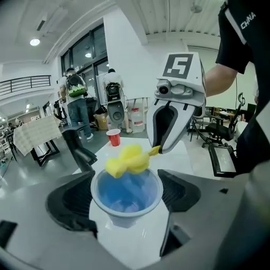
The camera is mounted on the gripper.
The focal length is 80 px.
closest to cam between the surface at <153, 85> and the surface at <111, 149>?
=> The surface at <111, 149>
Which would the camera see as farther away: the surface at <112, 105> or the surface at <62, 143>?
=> The surface at <62, 143>
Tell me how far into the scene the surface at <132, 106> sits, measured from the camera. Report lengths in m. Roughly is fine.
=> 2.0 m
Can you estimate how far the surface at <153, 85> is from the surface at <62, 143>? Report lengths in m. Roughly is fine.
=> 3.0 m
